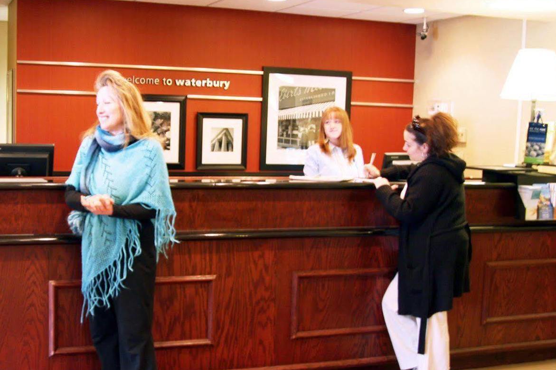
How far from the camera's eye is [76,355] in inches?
143

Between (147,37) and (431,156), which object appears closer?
(431,156)

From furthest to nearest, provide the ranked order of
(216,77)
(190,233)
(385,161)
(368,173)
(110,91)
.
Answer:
(216,77)
(385,161)
(368,173)
(190,233)
(110,91)

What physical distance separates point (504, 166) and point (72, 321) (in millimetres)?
3104

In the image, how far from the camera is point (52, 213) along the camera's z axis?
355 cm

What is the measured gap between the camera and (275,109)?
23.1ft

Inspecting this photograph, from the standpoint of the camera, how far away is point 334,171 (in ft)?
16.3

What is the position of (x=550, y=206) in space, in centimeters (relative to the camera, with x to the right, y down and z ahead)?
(164, 13, 482)

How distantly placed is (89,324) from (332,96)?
4.30 metres

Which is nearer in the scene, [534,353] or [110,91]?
[110,91]

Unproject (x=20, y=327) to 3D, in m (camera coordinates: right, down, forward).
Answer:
(-1.23, 0.68, 3.52)

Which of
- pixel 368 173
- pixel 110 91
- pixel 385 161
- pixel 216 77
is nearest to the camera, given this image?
pixel 110 91

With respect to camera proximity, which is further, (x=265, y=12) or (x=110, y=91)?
(x=265, y=12)

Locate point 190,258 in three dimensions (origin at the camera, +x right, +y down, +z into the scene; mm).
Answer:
(-442, 372, 3804)

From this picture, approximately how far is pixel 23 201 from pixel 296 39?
4.11m

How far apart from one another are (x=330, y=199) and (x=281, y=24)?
10.8 ft

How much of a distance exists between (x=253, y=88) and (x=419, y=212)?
3336 mm

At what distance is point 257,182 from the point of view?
403 cm

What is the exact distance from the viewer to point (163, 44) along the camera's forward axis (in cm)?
657

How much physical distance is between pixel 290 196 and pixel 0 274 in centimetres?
153

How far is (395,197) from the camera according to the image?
399 centimetres

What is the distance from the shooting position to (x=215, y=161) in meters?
6.80

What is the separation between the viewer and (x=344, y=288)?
13.8ft
